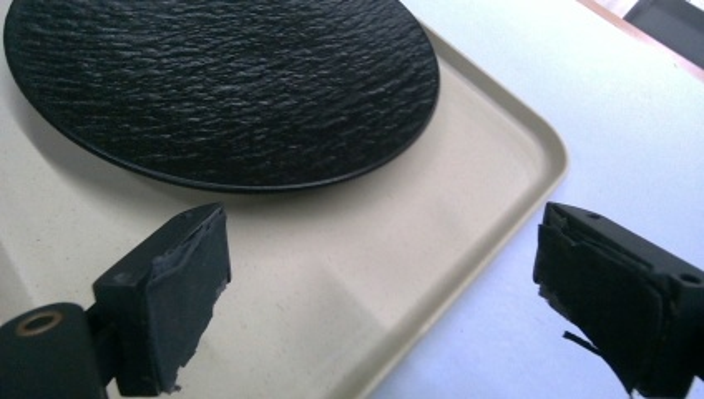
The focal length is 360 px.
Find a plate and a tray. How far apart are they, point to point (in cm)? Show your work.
Plate: pixel (224, 82), depth ≈ 17.6 cm
Tray: pixel (498, 192), depth ≈ 20.0 cm
Difference across the image ≈ 15.3 cm
Depth difference = 20.0 − 17.6 = 2.4 cm
Distance = √(difference across the image² + depth difference²) = √(15.3² + 2.4²) = 15.5 cm
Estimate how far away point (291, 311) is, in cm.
14.0
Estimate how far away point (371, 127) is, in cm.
17.9
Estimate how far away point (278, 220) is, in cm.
16.0
